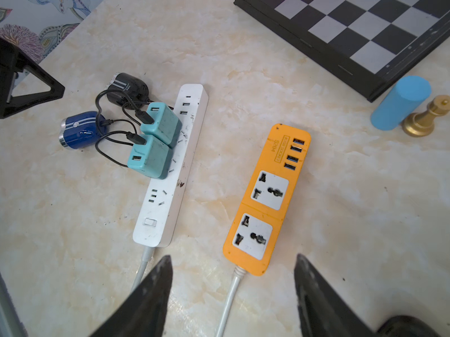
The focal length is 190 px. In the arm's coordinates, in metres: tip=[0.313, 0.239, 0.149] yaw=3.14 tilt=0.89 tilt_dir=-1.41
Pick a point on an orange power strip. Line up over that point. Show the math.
Orange power strip: at (260, 207)
Spot straight below the gripper: (254, 260)
Error right in the image ≈ 0.010 m
Error up in the image ≈ 0.049 m
Image right, in the arm's axes = (cos(yaw), sin(yaw)) = (cos(3.14), sin(3.14)) = (-1.000, 0.002)
Image up, in the arm's axes = (-sin(yaw), cos(yaw)) = (-0.002, -1.000)
Move = error right · image right + error up · image up = 0.010 · (-1.000, 0.002) + 0.049 · (-0.002, -1.000) = (-0.010, -0.049) m
Target = tip + move = (0.313, 0.239) + (-0.010, -0.049) = (0.303, 0.190) m
Length of the move = √((-0.010)² + (-0.049)²) = 0.050 m
Already lined up (within 0.02 m)? 0.050 ≥ 0.02, so no
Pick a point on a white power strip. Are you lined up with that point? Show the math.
White power strip: at (170, 187)
Spot straight below the gripper: (254, 260)
Error right in the image ≈ -0.105 m
Error up in the image ≈ 0.078 m
Image right, in the arm's axes = (cos(yaw), sin(yaw)) = (cos(3.14), sin(3.14)) = (-1.000, 0.002)
Image up, in the arm's axes = (-sin(yaw), cos(yaw)) = (-0.002, -1.000)
Move = error right · image right + error up · image up = -0.105 · (-1.000, 0.002) + 0.078 · (-0.002, -1.000) = (0.105, -0.078) m
Target = tip + move = (0.313, 0.239) + (0.105, -0.078) = (0.418, 0.161) m
Length of the move = √(0.105² + (-0.078)²) = 0.131 m
Lined up (within 0.02 m)? 0.131 ≥ 0.02, so no
